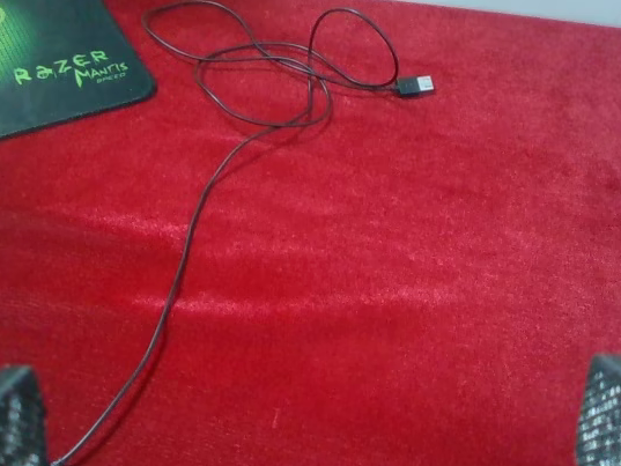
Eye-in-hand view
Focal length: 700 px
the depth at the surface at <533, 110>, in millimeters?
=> 569 mm.
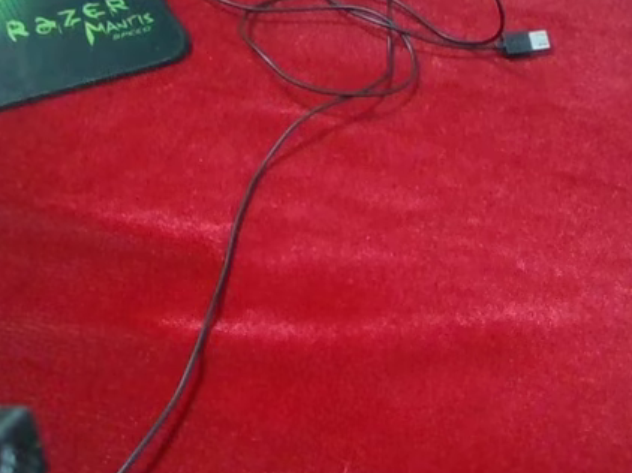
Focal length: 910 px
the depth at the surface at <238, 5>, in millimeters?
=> 577 mm.
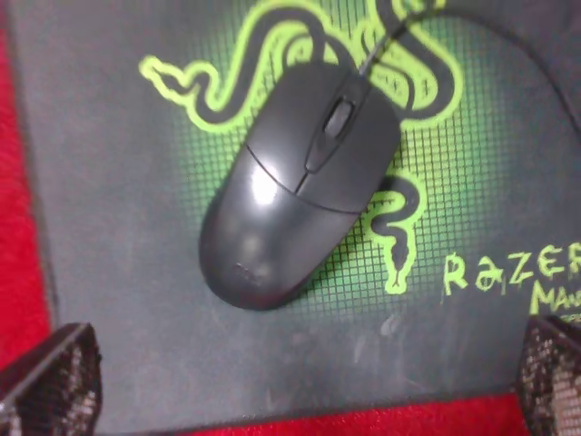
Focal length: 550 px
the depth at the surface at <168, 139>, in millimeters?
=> 245 mm.
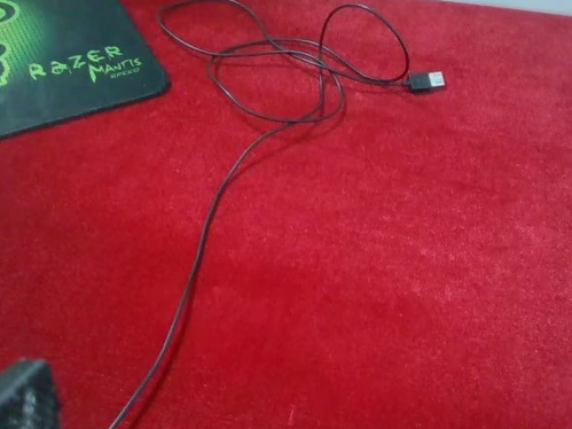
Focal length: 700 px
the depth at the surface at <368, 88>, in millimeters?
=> 562 mm.
